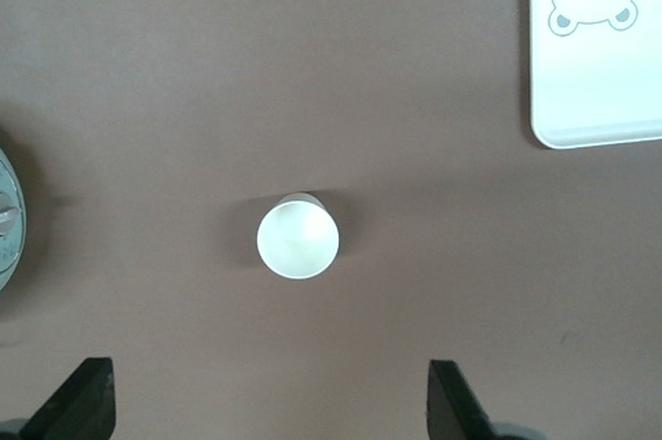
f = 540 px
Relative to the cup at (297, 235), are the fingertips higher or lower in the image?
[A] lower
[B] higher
A
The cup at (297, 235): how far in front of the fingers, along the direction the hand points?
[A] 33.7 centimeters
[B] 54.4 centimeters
A
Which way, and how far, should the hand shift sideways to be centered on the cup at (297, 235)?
right by 0.4 centimeters
